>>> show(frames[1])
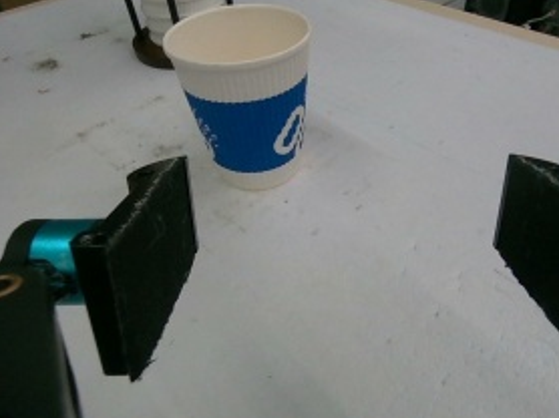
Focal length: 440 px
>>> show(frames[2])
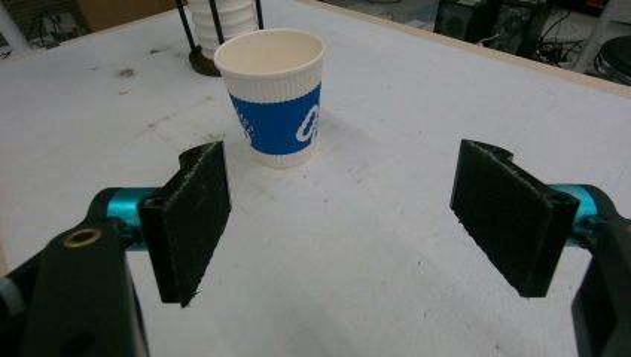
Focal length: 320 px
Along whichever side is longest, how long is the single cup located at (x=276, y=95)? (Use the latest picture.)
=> Around 10.8 centimeters.
